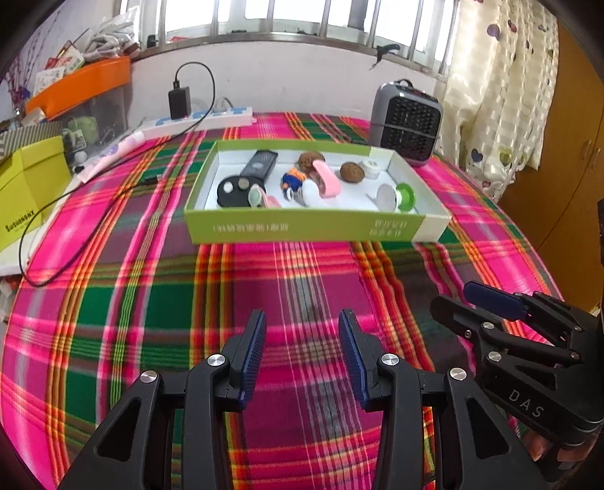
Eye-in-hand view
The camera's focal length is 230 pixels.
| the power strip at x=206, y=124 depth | 0.36 m. |
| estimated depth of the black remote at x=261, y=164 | 0.23 m. |
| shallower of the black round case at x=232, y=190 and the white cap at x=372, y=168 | The black round case. |
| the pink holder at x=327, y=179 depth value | 0.23 m. |
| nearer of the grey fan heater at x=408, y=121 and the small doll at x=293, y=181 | The small doll. |
